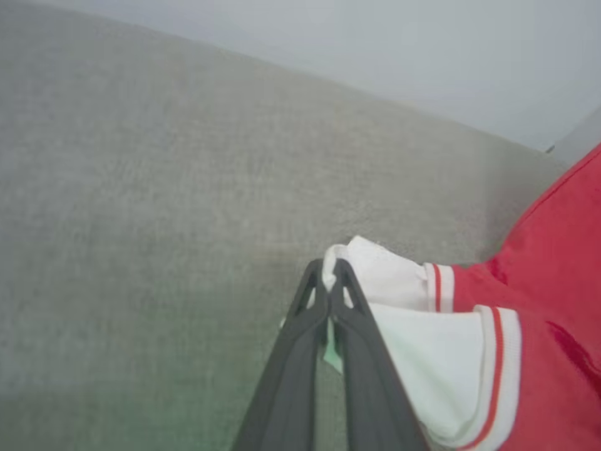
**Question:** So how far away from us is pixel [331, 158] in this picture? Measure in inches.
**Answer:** 8.7 in

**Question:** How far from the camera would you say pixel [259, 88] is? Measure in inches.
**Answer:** 9.8 in

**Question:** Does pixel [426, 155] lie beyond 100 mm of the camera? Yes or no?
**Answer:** Yes

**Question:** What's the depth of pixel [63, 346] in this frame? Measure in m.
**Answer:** 0.139 m

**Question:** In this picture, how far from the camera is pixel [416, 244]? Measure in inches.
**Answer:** 7.8 in

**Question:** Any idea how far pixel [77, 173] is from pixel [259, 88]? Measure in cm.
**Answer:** 14.0 cm

